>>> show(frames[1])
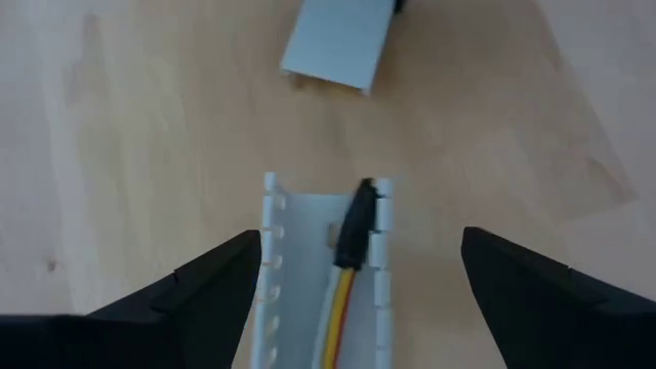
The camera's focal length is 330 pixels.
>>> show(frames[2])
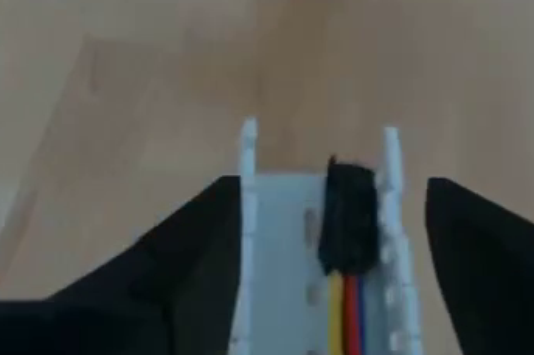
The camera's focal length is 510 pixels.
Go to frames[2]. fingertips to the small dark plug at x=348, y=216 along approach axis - 6.4 cm.
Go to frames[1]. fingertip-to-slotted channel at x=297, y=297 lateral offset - 2.7 cm left.
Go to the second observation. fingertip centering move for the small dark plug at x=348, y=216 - 1.4 cm right, 4.5 cm down.
